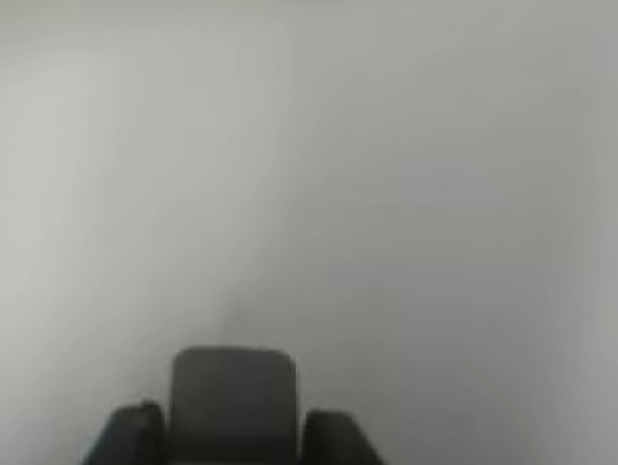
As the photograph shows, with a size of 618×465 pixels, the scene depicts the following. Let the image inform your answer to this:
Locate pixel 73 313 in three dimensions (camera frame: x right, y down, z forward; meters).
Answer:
(-0.038, 0.013, 0.156)

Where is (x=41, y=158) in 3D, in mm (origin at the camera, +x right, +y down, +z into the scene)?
(-43, -12, 155)

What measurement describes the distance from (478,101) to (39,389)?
0.278 feet

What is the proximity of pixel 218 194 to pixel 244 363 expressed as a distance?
4.5cm

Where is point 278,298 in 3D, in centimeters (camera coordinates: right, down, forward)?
(-0.5, 1.1, 16.0)

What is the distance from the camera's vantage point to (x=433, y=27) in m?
0.16

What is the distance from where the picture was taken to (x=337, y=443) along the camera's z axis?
10.8cm

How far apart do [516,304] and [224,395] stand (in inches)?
2.58

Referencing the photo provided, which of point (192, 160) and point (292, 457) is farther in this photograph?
point (192, 160)

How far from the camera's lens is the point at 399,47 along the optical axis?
0.16 meters

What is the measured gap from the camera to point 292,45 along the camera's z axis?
6.32 inches

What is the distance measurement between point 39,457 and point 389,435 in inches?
2.22

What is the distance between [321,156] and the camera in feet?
0.53

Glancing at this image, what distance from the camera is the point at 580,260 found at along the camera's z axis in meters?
0.17

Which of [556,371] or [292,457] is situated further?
[556,371]

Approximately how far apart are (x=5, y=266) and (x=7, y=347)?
1.3 cm

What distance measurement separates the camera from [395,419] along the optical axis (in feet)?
0.53

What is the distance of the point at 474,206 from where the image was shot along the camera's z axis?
0.16 meters

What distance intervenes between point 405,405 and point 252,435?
0.05m

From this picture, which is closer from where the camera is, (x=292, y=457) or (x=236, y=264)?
(x=292, y=457)

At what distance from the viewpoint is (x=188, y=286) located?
15.8 centimetres
